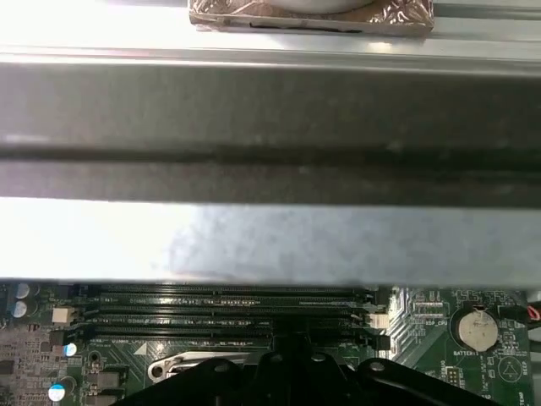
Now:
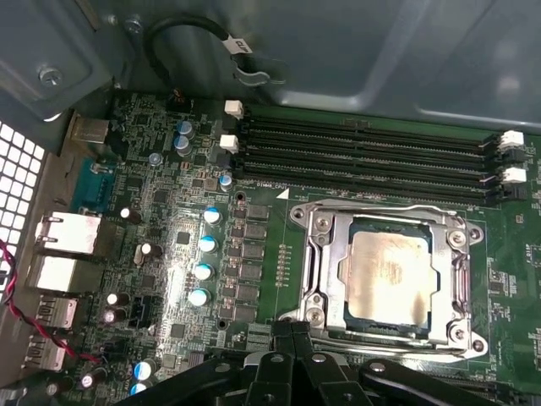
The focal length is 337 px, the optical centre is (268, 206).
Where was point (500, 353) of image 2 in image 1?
out of view
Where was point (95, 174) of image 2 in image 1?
out of view
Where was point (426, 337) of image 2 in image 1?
out of view
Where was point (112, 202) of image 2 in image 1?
out of view
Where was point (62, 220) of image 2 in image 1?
out of view
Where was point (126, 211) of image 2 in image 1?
out of view
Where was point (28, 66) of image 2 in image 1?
out of view
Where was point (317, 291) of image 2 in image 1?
out of view
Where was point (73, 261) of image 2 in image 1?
out of view
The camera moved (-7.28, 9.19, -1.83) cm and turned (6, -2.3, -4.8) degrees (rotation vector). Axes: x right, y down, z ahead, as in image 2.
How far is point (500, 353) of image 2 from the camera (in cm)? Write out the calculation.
Match in image 1: out of view, so can't triangulate
Estimated depth ≈ 16.3 cm
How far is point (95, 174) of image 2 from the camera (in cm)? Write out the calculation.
Match in image 1: out of view, so can't triangulate
Estimated depth ≈ 17.6 cm
